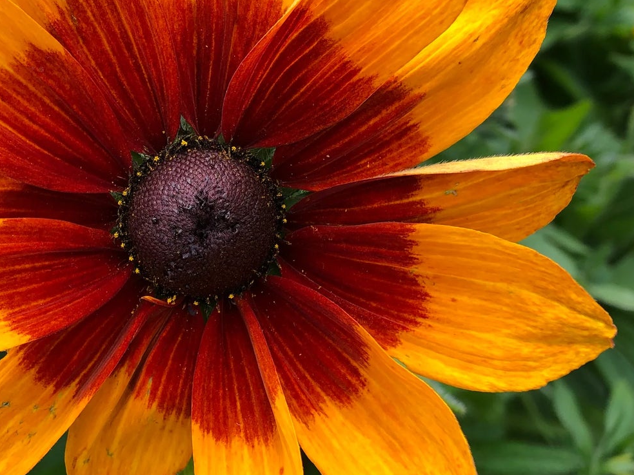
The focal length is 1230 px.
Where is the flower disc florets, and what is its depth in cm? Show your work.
Position in the image: (200, 220)
Endpoints: (135, 263), (269, 176)
Span in the image = √((269 − 135)² + (263 − 176)²) = 160 px
True span ≈ 2.0 cm
Distance = focal length × true span / span in the image = 1230 × 2.0 / 160 = 15.4 cm
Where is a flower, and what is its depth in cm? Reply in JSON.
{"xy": [203, 203], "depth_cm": 15.2}
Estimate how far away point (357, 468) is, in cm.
14.5
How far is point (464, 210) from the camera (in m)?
0.15
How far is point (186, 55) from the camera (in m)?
0.16
